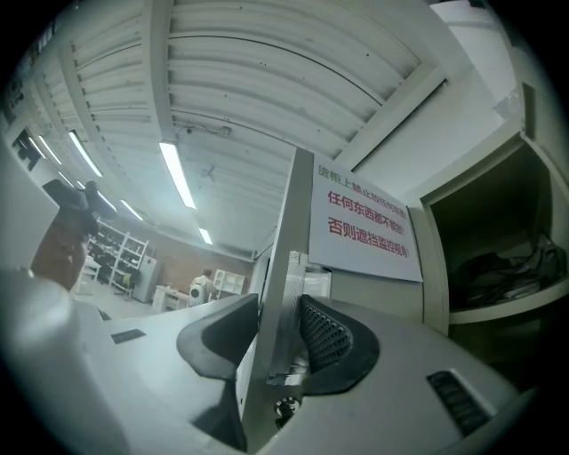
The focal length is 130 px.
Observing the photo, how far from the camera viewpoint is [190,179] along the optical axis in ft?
6.09

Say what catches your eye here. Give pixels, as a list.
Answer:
- red-lettered notice [366,226]

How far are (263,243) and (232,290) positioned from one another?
6.876 ft

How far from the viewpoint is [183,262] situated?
13.003 feet

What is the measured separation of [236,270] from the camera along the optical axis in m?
4.57

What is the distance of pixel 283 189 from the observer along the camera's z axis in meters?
1.82

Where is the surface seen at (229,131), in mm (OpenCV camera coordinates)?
(-532, -983, 1131)

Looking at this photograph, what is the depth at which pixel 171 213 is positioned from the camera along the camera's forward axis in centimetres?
306.0

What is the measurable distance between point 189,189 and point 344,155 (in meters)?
1.82

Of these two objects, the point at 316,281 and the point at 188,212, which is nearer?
the point at 316,281

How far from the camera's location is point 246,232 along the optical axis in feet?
11.12

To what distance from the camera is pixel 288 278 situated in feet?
0.36

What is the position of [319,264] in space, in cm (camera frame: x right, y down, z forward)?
(3.3, 3.1, 11.5)

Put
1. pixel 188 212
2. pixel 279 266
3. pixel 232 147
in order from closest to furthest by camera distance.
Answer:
pixel 279 266
pixel 232 147
pixel 188 212

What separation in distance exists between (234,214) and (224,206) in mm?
283

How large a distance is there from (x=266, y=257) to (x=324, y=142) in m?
3.73

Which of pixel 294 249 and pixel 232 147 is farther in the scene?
pixel 232 147

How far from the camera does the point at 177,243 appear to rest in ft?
13.38
